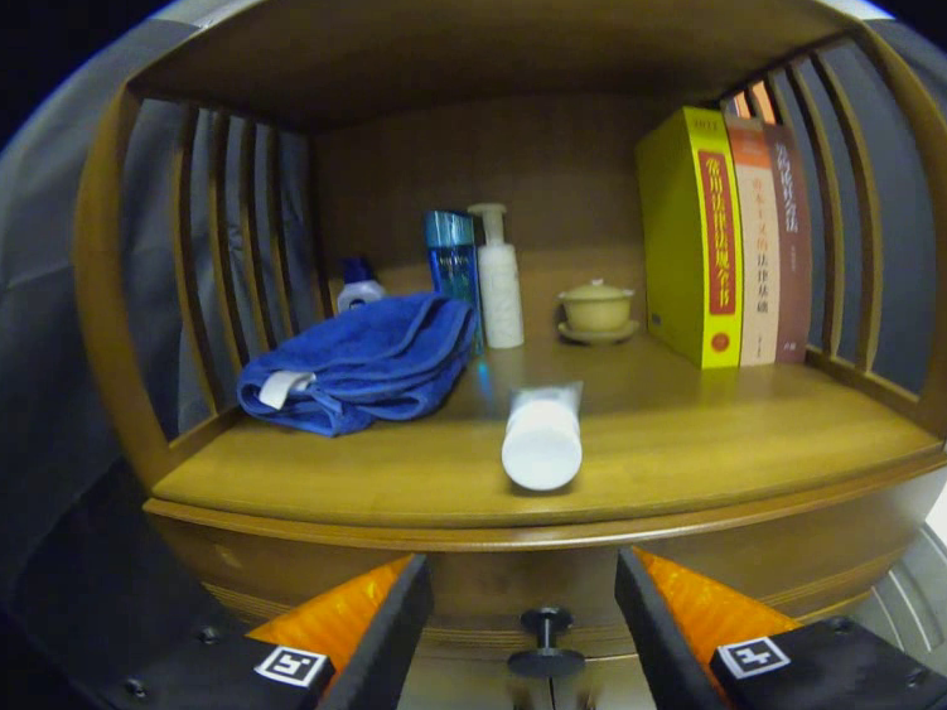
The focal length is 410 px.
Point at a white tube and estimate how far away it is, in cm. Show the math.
Position in the image: (544, 438)
Opposite edges: (503, 438), (580, 437)
Size in pixels = sqrt((580 - 503)**2 + (438 - 437)**2) = 77 px
True size ~ 3.4 cm
Depth = focal length * true size / size in pixels = 410 * 3.4 / 77 = 18.1 cm
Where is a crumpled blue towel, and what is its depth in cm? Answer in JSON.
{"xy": [360, 365], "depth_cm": 28.7}
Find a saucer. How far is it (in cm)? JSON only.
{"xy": [597, 337], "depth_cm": 45.2}
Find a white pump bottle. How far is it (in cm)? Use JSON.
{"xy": [498, 279], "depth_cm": 47.4}
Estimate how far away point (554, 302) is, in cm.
52.6
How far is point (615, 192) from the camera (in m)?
0.458
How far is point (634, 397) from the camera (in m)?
0.299
